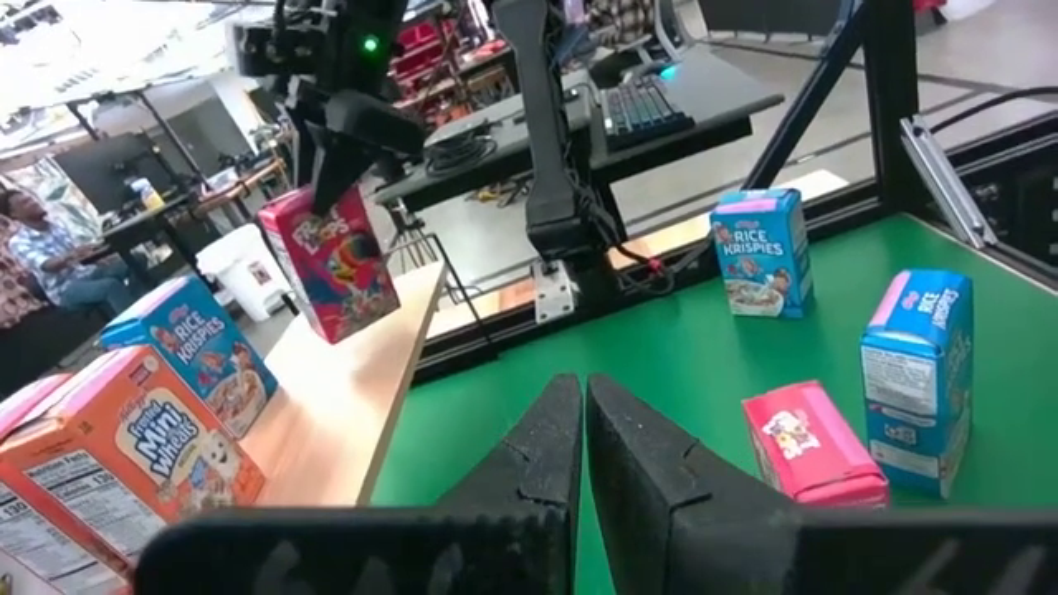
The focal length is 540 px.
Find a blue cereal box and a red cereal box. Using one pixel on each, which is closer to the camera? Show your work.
Blue cereal box: pixel (916, 346), depth ≈ 28.4 cm
Red cereal box: pixel (328, 253), depth ≈ 44.7 cm
Depths: 28.4 < 44.7
Closer to the camera: blue cereal box
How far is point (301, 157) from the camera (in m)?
0.43
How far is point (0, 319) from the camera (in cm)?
384.8
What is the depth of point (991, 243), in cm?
50.9
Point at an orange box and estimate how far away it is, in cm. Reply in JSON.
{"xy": [123, 445], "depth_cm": 27.7}
